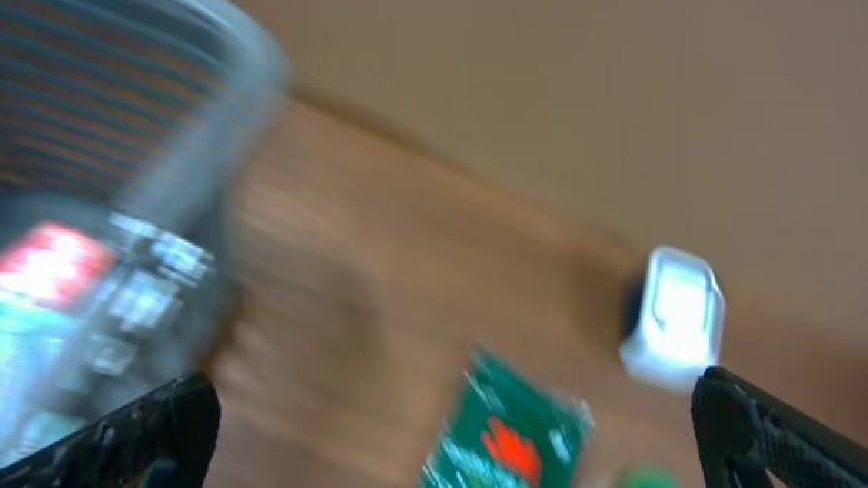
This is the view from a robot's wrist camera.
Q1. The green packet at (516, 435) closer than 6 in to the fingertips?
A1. no

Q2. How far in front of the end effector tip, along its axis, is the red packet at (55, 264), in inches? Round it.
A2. Still 10 in.

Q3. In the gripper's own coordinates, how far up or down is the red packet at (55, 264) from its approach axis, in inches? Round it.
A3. It's 5 in down.

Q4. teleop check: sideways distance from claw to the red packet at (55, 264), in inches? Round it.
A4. That's 13 in left.

